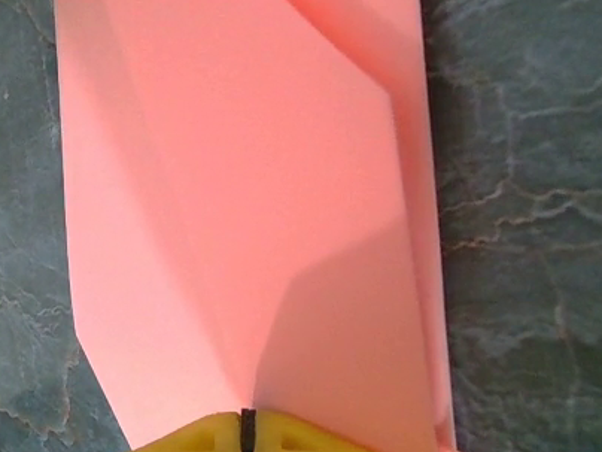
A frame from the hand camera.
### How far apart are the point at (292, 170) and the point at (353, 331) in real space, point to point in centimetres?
That's roughly 2.3 cm.

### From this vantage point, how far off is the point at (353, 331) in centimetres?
Close to 7.7 cm.

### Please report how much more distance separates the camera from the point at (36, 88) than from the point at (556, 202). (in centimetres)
It's 7.9 cm deeper.

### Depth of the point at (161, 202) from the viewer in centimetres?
Estimated at 10.3 cm.

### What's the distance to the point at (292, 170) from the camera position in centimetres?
I'd say 8.0 cm.

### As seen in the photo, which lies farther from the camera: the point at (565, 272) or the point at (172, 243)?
It would be the point at (172, 243).

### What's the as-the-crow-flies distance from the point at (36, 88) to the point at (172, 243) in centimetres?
It's about 7.1 cm.

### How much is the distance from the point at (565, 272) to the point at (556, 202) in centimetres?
Just about 0.8 cm.

